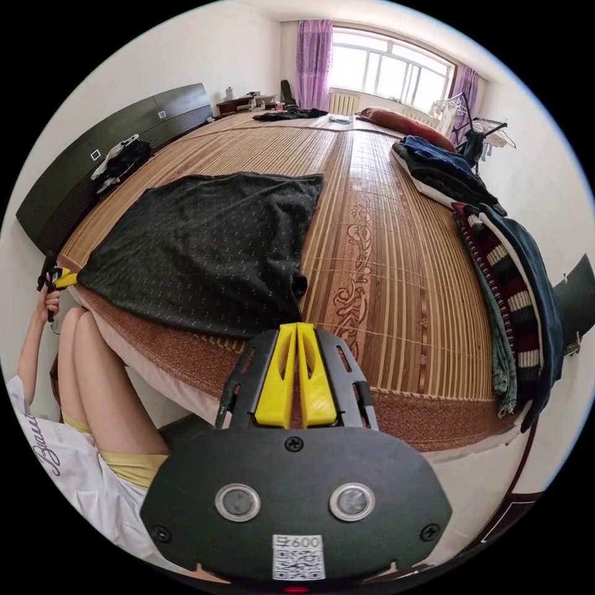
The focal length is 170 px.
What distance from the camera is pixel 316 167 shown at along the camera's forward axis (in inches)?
16.99

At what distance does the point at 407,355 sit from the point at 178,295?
36.4 centimetres

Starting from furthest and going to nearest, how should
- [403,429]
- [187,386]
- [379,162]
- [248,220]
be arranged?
[379,162]
[248,220]
[187,386]
[403,429]

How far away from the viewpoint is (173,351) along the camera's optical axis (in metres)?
0.236

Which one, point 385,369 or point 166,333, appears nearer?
point 385,369

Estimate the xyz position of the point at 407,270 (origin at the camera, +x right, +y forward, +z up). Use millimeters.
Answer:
(177, 239, 54)

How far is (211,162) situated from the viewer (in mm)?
503

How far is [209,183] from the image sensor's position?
16.51 inches

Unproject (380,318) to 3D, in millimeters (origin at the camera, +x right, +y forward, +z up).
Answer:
(112, 212, -18)

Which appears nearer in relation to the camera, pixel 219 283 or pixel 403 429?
pixel 403 429

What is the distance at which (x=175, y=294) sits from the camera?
270 mm

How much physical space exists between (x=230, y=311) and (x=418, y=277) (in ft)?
0.965

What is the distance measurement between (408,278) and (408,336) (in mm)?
92

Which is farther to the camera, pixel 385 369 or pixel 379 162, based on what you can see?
pixel 379 162

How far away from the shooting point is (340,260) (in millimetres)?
261

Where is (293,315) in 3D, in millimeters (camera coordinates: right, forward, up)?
(-1, 232, -15)

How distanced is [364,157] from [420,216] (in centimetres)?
34.3

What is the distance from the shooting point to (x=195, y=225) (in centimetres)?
34.4

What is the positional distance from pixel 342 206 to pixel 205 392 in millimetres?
415

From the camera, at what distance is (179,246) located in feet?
1.052

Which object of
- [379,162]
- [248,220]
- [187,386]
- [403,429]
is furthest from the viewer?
[379,162]

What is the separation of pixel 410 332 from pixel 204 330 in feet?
0.952

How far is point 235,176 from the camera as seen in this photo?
0.413m
